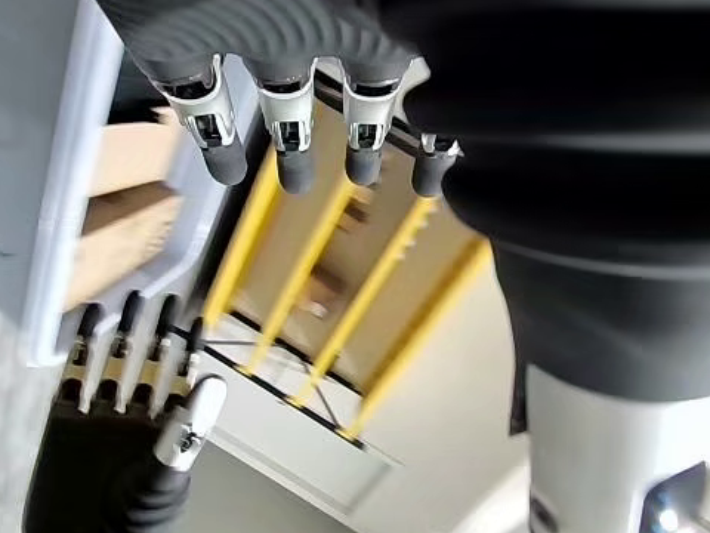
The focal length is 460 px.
Measured from the camera, pixel column 564, row 361 is 7.3 cm away.
Of pixel column 522, row 230 and pixel column 21, row 270, the one farther from the camera is pixel column 21, row 270.
Seen from the camera, pixel column 136, row 338 lies at a depth of 32.9 cm.
Seen from the camera, pixel column 48, row 105 lies further off than pixel column 552, row 523 by about 33.6 cm.
The z-distance from the camera to pixel column 281, row 51 is 9.3 cm.
